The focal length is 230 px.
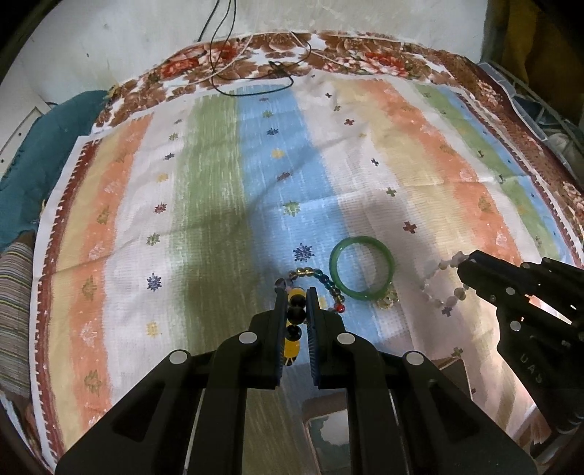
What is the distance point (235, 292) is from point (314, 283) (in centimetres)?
8.5

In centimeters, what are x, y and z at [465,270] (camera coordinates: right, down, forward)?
(11.9, 2.1, 12.4)

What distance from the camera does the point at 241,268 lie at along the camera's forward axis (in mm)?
243

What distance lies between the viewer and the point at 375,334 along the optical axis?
0.21 metres

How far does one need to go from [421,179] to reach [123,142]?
0.62 metres

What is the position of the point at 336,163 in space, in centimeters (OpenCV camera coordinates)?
(5.9, -11.2, 30.8)

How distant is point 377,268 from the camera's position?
0.24m

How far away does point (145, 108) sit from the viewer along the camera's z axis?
0.43 metres

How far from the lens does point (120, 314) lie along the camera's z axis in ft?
0.68

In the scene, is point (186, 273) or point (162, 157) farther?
point (162, 157)

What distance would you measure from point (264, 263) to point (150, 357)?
175 mm

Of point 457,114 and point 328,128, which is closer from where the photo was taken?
point 328,128

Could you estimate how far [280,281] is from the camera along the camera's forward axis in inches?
9.18

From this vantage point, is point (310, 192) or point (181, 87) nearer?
point (310, 192)

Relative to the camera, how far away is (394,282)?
0.23 metres

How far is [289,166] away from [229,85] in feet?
1.20

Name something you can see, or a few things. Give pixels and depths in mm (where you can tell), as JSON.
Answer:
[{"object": "pale bead bracelet", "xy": [444, 283]}, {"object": "striped cloth", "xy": [219, 205], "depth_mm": 283}]

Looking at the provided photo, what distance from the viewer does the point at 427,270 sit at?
0.767ft
